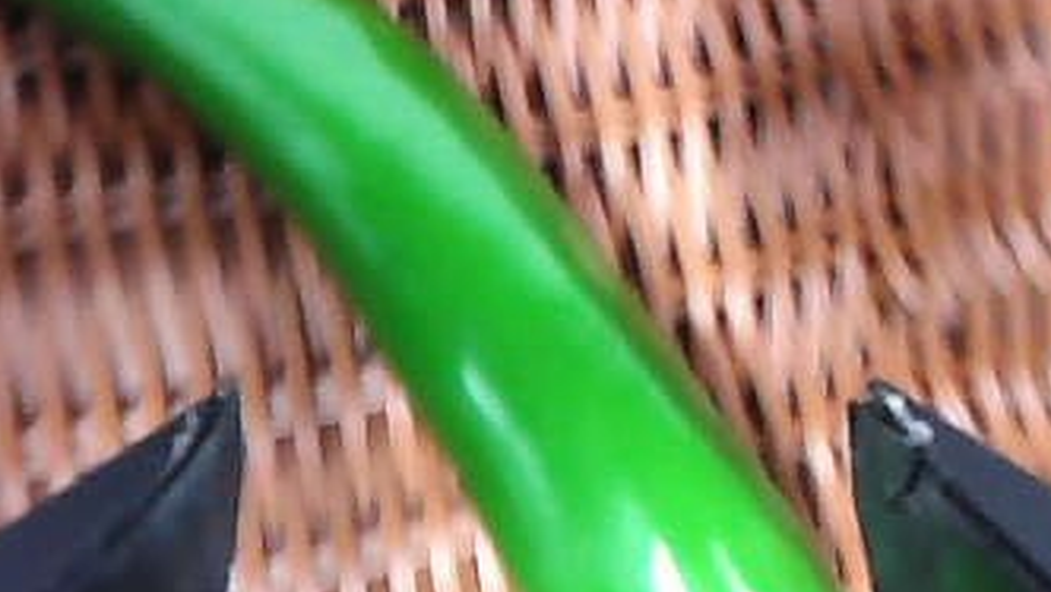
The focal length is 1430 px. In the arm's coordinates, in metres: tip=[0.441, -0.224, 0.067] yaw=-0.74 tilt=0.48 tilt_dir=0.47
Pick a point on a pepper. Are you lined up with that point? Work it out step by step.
Pepper: at (438, 302)
Going straight down, the gripper lands at: (538, 426)
Offset right in the picture ≈ -0.010 m
Offset up in the picture ≈ 0.012 m
Picture right, in the arm's axes = (cos(yaw), sin(yaw)) = (cos(-0.74), sin(-0.74)) = (0.738, -0.674)
Picture up, in the arm's axes = (-sin(yaw), cos(yaw)) = (0.674, 0.738)
Move = offset right · picture right + offset up · picture up = -0.010 · (0.738, -0.674) + 0.012 · (0.674, 0.738) = (0.001, 0.016) m
New position = tip + move = (0.441, -0.224) + (0.001, 0.016) = (0.442, -0.208) m
Distance to move = √(0.001² + 0.016²) = 0.016 m
Lined up (within 0.02 m)? 0.016 < 0.02, so yes
